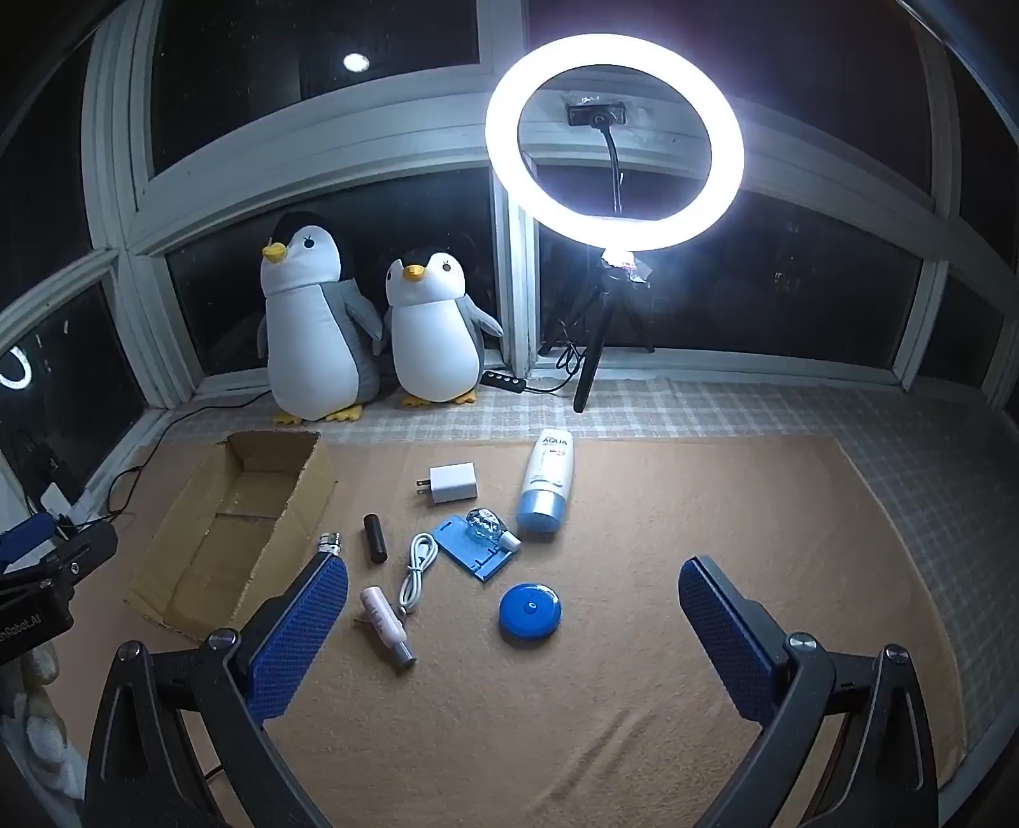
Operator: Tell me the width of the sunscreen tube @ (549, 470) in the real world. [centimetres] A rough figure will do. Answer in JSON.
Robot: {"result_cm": 5}
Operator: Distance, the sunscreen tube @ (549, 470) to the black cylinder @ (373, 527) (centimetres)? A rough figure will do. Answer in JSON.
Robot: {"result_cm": 19}
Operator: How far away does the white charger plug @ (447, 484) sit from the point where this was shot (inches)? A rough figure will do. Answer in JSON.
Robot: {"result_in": 16}
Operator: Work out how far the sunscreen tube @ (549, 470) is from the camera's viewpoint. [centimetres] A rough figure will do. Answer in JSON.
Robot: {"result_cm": 40}
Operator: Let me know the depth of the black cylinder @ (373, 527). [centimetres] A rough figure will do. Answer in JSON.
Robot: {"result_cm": 36}
